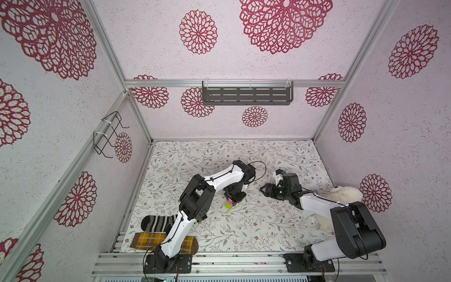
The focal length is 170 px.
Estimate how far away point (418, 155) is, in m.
0.616
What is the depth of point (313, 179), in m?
1.037
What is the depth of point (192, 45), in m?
0.822
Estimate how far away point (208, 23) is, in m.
0.757
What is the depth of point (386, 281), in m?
0.731
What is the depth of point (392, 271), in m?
0.711
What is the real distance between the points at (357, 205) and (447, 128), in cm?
38.7
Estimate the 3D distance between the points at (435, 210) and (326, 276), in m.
0.452
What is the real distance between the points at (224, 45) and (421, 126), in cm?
82.7
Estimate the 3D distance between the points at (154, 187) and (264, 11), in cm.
100.4
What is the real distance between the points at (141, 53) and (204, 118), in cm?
47.5
